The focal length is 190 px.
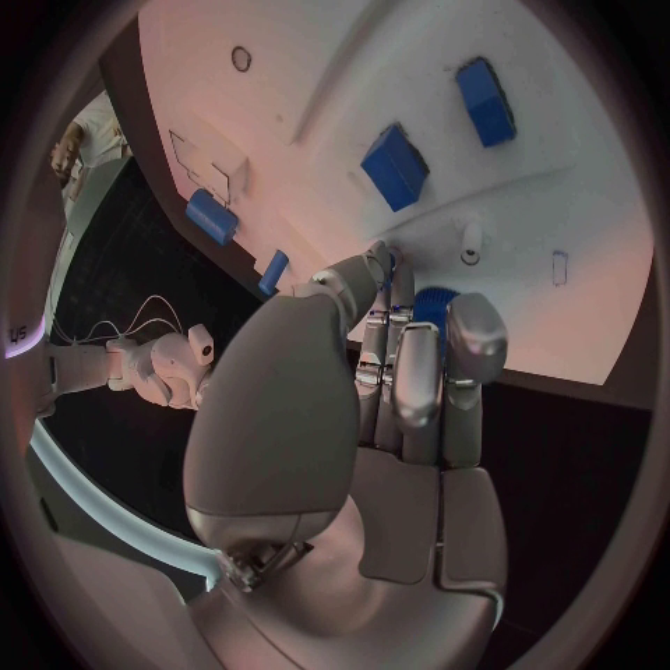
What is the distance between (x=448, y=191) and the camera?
63 millimetres

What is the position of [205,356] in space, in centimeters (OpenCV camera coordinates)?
(-22.2, 2.8, 27.5)

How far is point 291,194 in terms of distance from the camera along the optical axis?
12.6 centimetres

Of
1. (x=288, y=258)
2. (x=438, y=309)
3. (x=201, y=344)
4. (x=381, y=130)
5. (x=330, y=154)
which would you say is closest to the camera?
(x=381, y=130)

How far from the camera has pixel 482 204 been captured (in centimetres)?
6.2

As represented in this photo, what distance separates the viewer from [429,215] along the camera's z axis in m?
0.084

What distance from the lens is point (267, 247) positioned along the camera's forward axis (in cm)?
19.5

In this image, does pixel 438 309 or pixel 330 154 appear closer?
pixel 330 154

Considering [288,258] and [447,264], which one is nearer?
[447,264]

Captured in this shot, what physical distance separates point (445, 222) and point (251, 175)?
0.475 feet

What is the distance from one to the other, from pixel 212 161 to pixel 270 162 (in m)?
0.044

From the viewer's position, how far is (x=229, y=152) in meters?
0.101

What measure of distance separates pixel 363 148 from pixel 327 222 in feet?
0.224

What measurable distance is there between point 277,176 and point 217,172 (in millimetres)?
46

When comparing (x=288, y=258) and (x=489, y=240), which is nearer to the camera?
(x=489, y=240)

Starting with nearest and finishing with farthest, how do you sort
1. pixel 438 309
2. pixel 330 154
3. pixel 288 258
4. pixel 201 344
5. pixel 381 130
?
pixel 381 130 → pixel 330 154 → pixel 438 309 → pixel 288 258 → pixel 201 344

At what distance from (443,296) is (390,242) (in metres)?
0.048

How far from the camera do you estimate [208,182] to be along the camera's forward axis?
0.122m

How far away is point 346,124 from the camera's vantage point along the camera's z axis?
6.2cm

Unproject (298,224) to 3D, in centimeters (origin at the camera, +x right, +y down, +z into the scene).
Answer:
(-3.4, -7.9, 15.3)

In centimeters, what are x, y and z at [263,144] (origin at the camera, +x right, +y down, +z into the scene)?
(-4.9, -10.1, 9.4)

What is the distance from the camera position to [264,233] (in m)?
0.200

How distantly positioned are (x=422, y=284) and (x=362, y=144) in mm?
91
